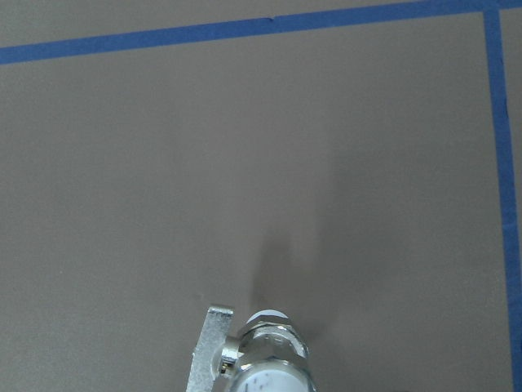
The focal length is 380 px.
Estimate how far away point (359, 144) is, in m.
0.237
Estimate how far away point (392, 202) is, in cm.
23.9
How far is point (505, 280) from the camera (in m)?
0.241
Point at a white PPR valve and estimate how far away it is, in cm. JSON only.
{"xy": [265, 359], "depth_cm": 16.7}
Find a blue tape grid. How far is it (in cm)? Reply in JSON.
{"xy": [388, 12], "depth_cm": 23.3}
